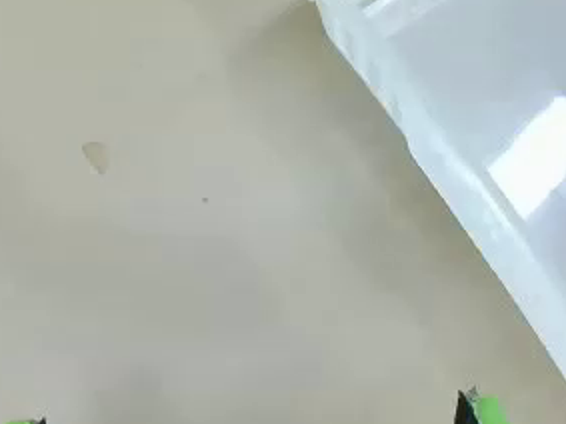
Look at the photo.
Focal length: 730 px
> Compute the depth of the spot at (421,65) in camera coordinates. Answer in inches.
I'd say 9.8 inches.
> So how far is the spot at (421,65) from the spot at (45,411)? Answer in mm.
Just about 181 millimeters.
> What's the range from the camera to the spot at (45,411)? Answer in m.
About 0.243 meters from the camera.
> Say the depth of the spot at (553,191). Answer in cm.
24.0 centimeters.
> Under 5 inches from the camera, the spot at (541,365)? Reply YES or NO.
NO
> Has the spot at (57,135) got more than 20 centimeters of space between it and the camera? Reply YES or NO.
YES
